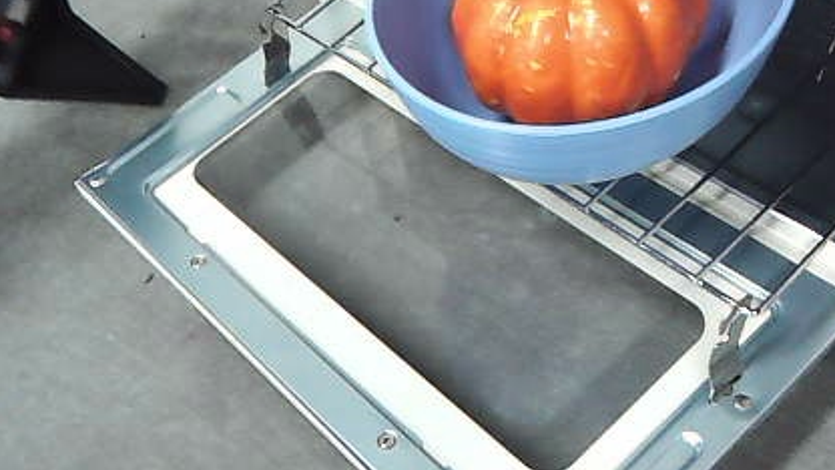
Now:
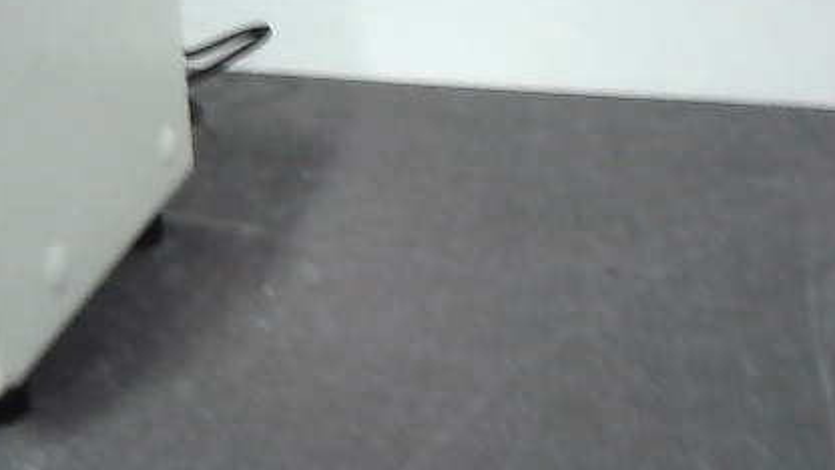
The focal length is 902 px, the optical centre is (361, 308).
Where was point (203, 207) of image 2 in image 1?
hidden
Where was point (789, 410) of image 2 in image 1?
out of view
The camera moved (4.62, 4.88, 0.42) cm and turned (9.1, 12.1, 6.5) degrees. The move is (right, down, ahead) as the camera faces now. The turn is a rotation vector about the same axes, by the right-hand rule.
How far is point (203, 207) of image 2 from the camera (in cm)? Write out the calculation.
In image 1: hidden, so can't triangulate
Estimated depth ≈ 46.9 cm
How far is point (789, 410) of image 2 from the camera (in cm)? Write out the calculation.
In image 1: out of view, so can't triangulate
Estimated depth ≈ 33.8 cm
